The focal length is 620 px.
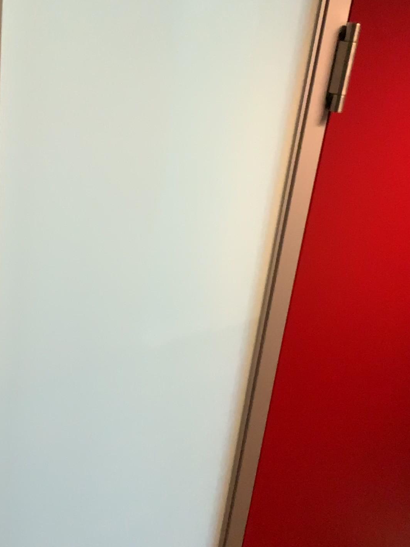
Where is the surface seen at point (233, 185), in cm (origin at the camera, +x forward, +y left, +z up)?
(83, -4, 12)

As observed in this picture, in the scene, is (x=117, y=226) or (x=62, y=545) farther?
(x=62, y=545)

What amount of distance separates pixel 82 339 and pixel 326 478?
0.82 meters

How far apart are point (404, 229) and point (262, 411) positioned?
453 millimetres

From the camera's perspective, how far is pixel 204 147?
2.53 feet

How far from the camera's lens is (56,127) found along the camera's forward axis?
2.04 ft

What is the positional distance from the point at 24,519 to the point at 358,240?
2.25 feet

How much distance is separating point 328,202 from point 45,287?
1.63ft

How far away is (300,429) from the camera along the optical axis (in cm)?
120

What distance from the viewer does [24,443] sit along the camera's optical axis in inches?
29.4

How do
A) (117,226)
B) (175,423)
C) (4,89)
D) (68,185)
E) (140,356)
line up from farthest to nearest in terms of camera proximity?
(175,423) > (140,356) > (117,226) > (68,185) > (4,89)

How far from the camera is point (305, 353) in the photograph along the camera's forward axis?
111cm

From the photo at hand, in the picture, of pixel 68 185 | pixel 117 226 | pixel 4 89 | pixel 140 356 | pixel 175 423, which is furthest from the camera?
pixel 175 423

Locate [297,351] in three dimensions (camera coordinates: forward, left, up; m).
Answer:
(1.09, -0.16, -0.13)

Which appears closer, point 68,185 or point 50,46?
point 50,46

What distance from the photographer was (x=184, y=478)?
1.00m

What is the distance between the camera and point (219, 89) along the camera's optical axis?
752mm

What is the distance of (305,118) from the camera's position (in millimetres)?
876

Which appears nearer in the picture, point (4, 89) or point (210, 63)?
point (4, 89)

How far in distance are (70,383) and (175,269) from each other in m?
0.19

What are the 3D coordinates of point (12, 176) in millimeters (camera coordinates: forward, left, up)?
(612, 189, 95)

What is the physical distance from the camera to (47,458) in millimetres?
783

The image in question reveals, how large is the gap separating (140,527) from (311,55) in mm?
741
